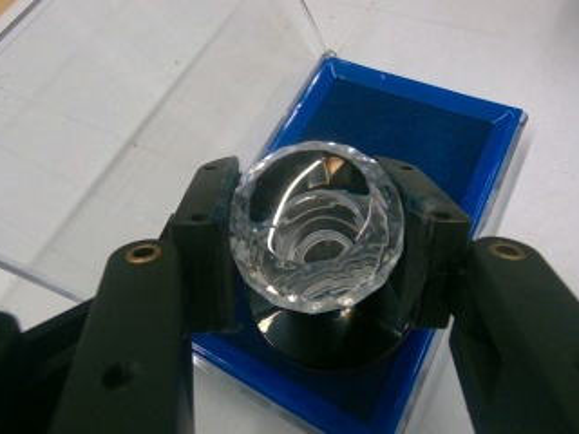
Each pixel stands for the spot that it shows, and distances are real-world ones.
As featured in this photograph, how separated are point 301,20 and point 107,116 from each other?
11.4 centimetres

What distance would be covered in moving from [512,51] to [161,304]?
7.61 inches

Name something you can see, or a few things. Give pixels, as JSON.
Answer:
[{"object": "stamp", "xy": [315, 232]}]

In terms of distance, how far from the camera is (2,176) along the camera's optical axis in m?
0.20

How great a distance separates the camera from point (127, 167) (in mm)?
185

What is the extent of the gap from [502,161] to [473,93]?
4.8 centimetres

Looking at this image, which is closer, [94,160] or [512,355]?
[512,355]

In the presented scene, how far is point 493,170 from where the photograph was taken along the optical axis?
0.463 feet

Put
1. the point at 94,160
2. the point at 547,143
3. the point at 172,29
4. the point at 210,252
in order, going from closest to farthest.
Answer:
the point at 210,252 < the point at 547,143 < the point at 94,160 < the point at 172,29

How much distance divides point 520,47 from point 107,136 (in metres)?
0.20

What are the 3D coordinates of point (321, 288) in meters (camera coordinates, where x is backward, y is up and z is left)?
(-0.084, -0.015, -0.007)

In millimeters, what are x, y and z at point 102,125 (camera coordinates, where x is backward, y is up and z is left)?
(-199, 47, 96)

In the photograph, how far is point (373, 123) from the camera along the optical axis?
0.16m

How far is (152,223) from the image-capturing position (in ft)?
0.56

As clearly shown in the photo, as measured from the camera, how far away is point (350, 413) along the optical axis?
115mm

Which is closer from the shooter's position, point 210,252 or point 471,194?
point 210,252

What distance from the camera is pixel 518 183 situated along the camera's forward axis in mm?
153

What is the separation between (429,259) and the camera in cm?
8.0
